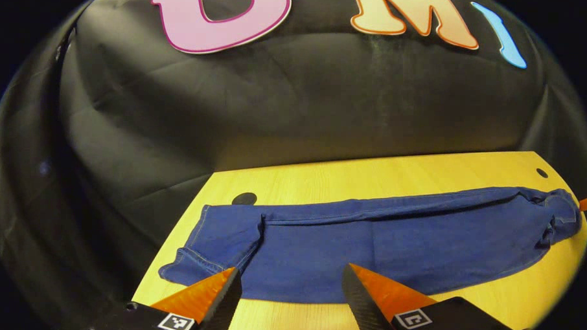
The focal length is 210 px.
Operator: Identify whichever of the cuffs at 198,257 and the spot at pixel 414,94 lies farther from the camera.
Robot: the spot at pixel 414,94
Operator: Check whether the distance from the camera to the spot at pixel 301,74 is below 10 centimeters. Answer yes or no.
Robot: no
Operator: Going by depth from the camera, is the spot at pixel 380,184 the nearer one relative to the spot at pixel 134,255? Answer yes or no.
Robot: yes
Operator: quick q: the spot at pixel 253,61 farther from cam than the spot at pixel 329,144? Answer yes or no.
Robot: no
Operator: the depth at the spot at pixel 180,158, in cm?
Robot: 43.8 centimeters
